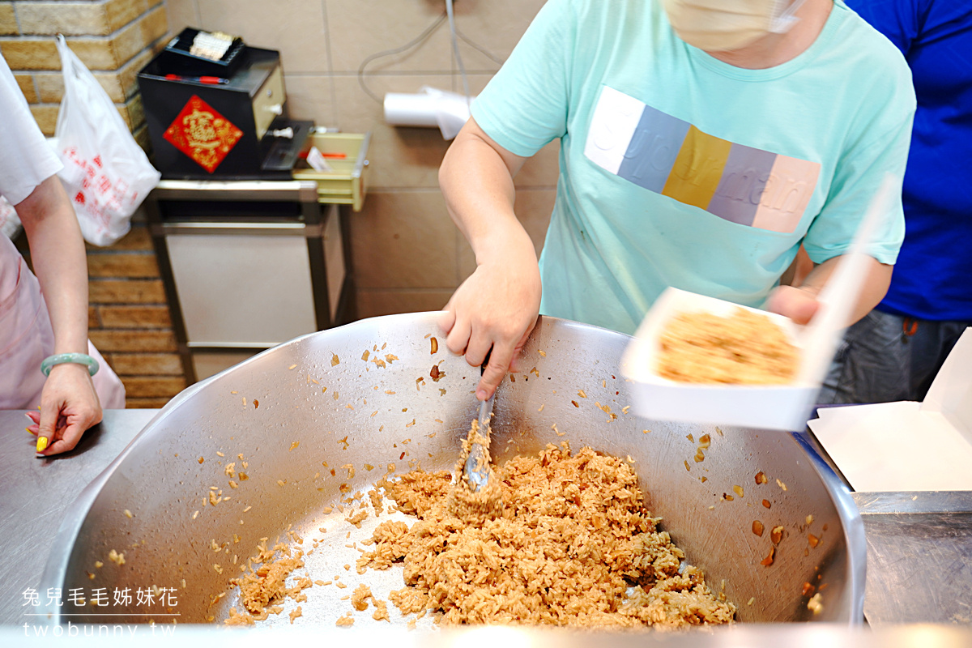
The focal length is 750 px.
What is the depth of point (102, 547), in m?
0.651
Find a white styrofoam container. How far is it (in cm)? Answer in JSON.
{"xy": [710, 394], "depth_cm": 63.8}
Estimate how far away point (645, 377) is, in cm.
65.4
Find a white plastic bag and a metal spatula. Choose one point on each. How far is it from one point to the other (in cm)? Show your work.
White plastic bag: pixel (98, 156), depth: about 141.6 cm
Metal spatula: pixel (480, 449), depth: about 83.4 cm
Gap across the image: about 85.8 cm
Depth gap = 141.6 - 83.4 = 58.2 cm
Straight-line distance = sqrt(gap across the image^2 + depth gap^2) = sqrt(85.8^2 + 58.2^2) = 103.7 cm
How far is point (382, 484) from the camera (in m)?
0.856
